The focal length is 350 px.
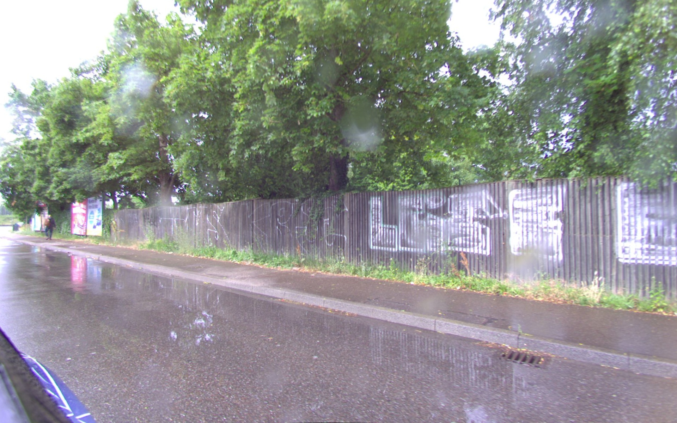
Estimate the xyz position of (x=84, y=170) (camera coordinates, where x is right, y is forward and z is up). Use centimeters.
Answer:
(-1275, 1805, 196)

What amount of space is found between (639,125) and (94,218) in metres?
27.2

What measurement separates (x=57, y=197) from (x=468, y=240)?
23.2m

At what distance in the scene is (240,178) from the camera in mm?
12264

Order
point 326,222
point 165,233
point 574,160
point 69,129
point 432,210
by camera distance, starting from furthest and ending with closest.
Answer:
point 69,129 → point 165,233 → point 326,222 → point 432,210 → point 574,160

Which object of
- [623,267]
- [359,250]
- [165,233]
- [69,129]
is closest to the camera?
[623,267]

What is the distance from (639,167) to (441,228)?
10.9ft

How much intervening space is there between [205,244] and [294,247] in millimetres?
5039

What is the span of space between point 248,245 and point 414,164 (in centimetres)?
633

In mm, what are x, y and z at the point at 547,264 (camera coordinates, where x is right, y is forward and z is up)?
(3763, 6175, -917)

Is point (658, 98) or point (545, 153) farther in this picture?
point (545, 153)

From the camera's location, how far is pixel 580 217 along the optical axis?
593cm

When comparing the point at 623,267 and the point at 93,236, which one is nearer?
the point at 623,267

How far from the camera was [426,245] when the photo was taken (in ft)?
25.3

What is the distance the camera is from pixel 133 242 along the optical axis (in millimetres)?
16970

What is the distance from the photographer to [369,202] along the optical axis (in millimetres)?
8749

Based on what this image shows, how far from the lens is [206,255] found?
40.4 feet

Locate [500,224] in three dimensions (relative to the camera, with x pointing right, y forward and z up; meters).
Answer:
(3.20, 6.72, -0.26)

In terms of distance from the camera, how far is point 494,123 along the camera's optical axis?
23.8 feet

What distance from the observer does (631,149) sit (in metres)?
5.49

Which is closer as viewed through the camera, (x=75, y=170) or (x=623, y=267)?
(x=623, y=267)

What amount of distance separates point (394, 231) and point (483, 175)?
232 centimetres

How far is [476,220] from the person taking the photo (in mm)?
7025
